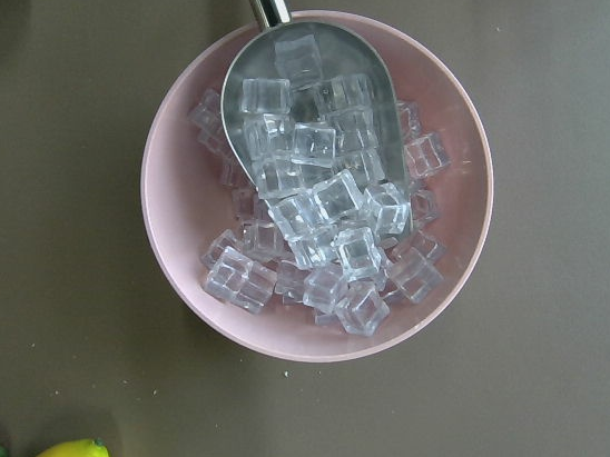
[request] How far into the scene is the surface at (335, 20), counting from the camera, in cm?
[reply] around 28.8 centimeters
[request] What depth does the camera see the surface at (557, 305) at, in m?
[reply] around 0.389 meters
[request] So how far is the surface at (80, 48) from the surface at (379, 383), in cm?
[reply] around 33.9 centimeters
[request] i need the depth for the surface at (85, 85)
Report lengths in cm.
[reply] around 38.6 centimeters
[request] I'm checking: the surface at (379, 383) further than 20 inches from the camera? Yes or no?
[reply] no
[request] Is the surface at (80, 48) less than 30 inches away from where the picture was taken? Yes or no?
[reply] yes
